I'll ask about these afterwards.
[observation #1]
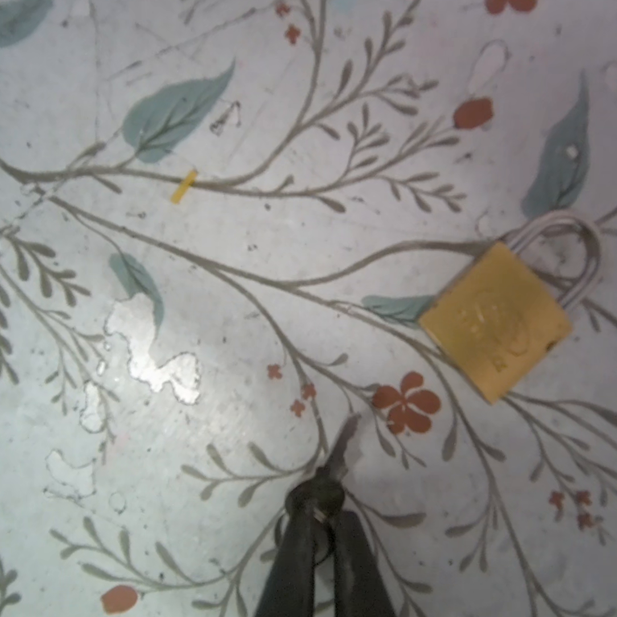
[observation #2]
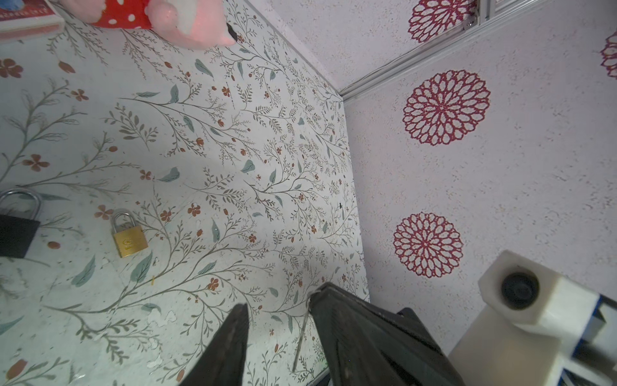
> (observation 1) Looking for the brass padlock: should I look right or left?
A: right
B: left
A
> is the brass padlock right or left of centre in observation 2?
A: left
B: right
A
